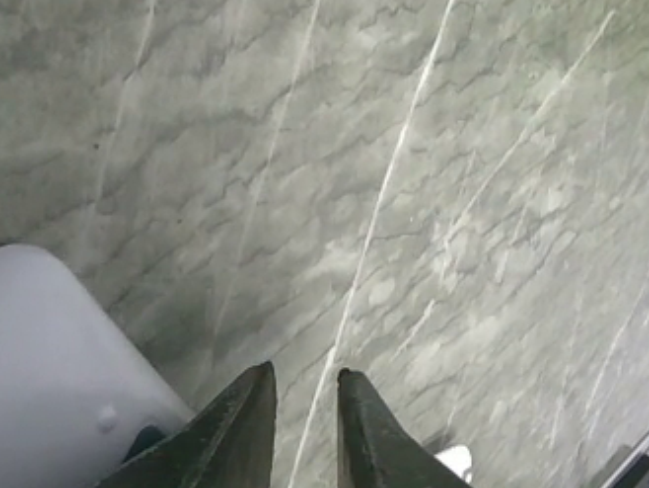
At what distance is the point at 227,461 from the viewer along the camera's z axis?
9.6 cm

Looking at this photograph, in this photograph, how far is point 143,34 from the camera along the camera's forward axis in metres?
0.117

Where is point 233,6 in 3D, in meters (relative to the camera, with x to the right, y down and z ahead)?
(-0.015, -0.038, 0.128)

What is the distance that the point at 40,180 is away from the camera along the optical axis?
0.112 metres

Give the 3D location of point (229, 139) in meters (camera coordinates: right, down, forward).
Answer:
(-0.016, -0.018, 0.137)

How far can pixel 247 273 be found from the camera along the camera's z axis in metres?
0.151

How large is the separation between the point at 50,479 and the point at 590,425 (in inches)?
12.50

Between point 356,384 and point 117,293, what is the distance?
4.3 cm

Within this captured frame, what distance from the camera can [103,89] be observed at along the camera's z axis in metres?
0.115

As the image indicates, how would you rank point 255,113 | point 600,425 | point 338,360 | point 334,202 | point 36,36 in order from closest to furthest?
point 36,36 < point 255,113 < point 334,202 < point 338,360 < point 600,425

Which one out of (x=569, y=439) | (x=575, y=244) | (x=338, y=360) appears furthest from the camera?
(x=569, y=439)

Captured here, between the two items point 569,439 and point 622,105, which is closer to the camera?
point 622,105

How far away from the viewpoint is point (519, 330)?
0.264m

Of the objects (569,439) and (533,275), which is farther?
(569,439)

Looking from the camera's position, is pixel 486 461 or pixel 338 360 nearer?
pixel 338 360

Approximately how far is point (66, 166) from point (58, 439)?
0.129 feet

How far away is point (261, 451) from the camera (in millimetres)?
127

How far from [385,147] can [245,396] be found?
0.072 meters

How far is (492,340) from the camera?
249mm

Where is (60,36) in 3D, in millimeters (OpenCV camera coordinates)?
(-36, -28, 108)

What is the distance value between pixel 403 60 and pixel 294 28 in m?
0.034

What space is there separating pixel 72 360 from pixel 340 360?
0.086 metres

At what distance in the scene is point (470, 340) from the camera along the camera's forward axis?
23.7cm
